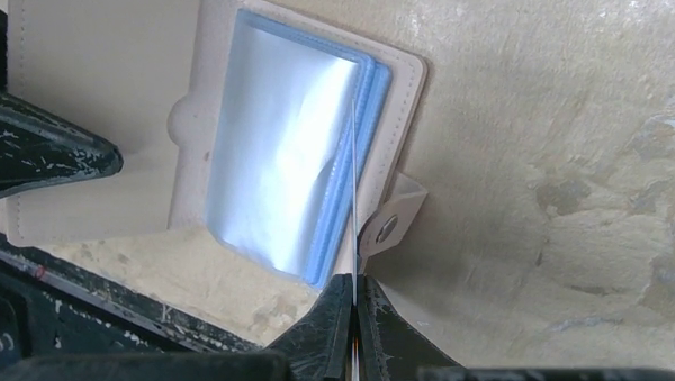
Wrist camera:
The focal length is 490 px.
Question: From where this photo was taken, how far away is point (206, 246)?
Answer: It's 0.245 meters away.

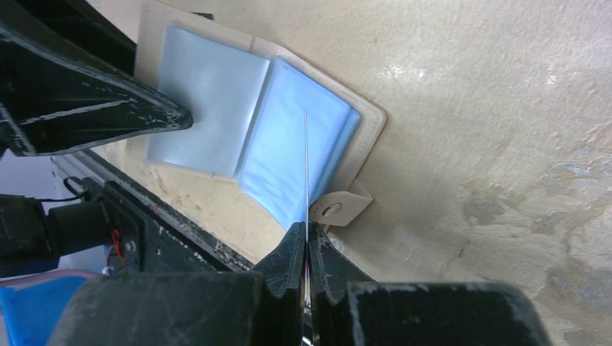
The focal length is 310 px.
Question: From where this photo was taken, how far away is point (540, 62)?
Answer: It's 0.115 meters away.

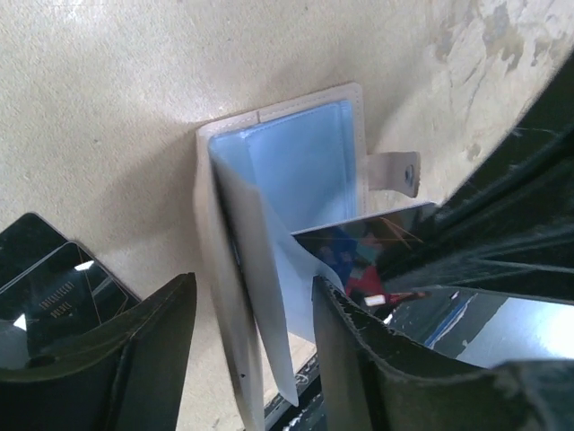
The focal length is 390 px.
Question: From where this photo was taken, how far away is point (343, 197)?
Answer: It's 0.215 meters away.

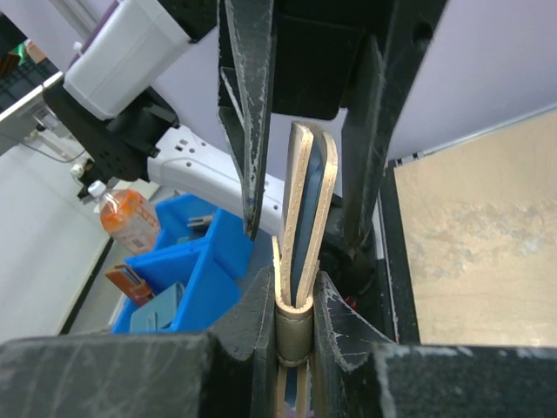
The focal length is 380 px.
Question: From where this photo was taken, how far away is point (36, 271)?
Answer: It's 2.429 meters away.

